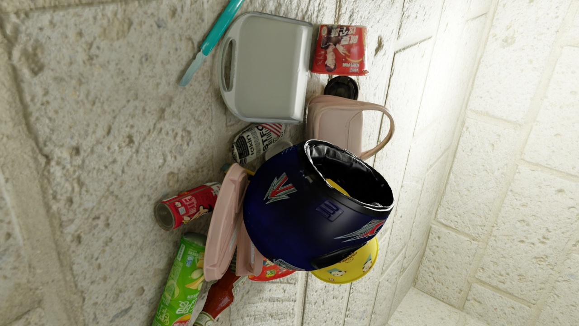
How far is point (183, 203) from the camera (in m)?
0.74
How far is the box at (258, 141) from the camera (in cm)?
87.6
